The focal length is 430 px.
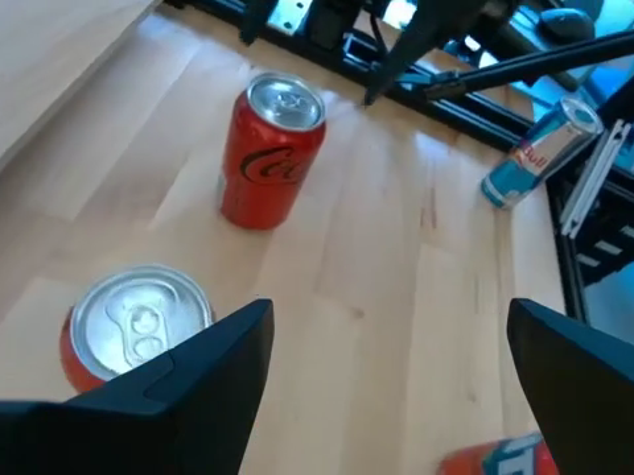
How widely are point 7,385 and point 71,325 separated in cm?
13.0

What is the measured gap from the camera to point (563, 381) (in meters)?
0.078

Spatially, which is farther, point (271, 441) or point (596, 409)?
point (271, 441)

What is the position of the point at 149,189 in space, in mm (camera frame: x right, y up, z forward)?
(-136, 39, 360)

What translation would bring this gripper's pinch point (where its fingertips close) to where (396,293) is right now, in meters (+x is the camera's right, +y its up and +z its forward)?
(0.055, -0.031, 0.279)

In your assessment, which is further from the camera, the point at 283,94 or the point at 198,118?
the point at 198,118

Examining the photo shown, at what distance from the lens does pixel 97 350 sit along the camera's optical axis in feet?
0.571

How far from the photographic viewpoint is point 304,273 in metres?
0.367

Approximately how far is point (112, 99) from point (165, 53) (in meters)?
0.088

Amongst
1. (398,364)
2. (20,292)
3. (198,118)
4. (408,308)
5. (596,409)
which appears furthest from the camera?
(198,118)

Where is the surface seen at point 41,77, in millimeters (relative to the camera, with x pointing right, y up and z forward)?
(-202, 118, 327)

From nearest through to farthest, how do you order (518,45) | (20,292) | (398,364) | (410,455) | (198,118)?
(20,292)
(410,455)
(398,364)
(198,118)
(518,45)

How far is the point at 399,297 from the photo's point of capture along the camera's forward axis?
38.5 centimetres

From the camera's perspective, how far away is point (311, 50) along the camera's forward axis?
1.683 ft

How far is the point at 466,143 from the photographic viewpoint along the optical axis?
54.9 centimetres

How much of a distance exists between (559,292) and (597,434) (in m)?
0.453

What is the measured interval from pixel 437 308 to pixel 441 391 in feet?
0.252

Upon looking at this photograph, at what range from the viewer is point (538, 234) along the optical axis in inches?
19.73

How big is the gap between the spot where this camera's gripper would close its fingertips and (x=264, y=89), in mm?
222

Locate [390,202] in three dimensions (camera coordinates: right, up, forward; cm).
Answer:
(7.7, 3.7, 44.4)

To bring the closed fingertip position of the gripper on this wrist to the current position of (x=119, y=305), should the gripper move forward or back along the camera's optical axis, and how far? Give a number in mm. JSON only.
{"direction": "forward", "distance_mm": 77}

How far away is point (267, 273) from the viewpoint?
35.5 cm

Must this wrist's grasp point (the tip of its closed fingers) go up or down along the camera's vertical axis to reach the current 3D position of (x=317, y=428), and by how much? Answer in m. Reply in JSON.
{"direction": "down", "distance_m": 0.116}

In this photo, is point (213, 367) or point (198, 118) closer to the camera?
point (213, 367)

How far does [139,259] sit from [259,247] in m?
0.093

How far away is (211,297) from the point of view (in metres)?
0.329

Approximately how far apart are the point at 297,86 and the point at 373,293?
185 mm
